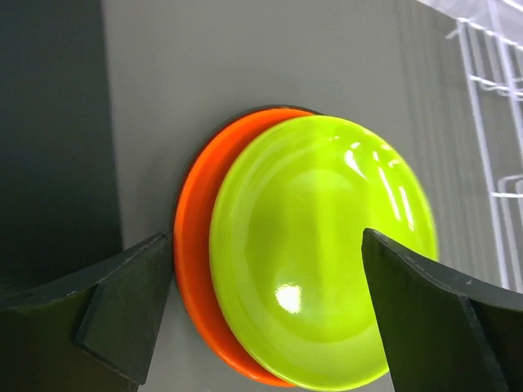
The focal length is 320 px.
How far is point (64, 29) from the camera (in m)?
0.16
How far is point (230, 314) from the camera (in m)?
0.15
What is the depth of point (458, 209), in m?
0.29
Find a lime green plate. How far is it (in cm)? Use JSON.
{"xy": [319, 246], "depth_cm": 18.6}
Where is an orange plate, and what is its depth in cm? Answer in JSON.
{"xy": [192, 270], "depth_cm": 14.9}
